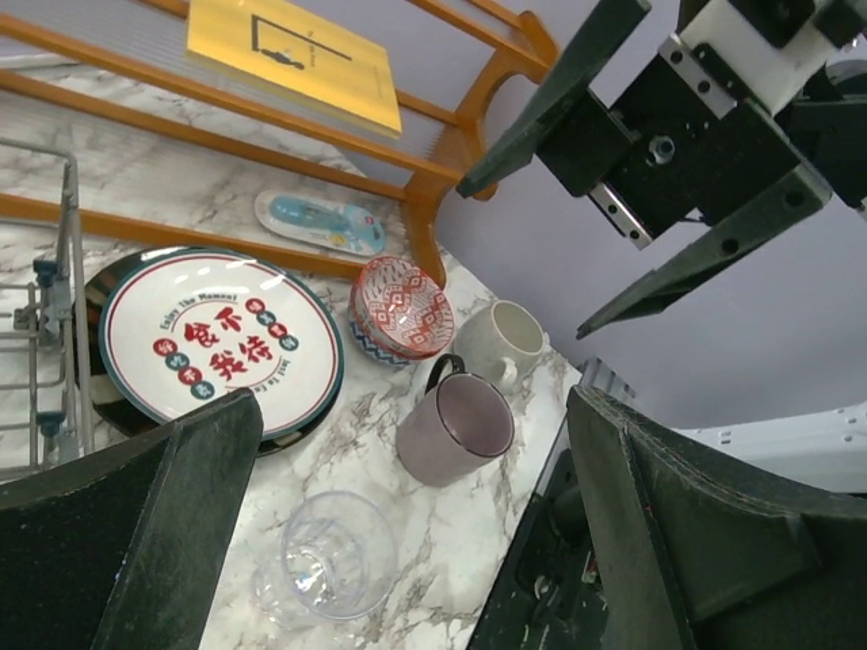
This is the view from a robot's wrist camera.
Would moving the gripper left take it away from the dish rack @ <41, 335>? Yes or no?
no
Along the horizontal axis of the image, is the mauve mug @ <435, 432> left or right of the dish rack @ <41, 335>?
right
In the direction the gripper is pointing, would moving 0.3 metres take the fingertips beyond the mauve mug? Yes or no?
yes
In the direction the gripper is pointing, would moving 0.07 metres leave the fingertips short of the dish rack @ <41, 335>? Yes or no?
yes
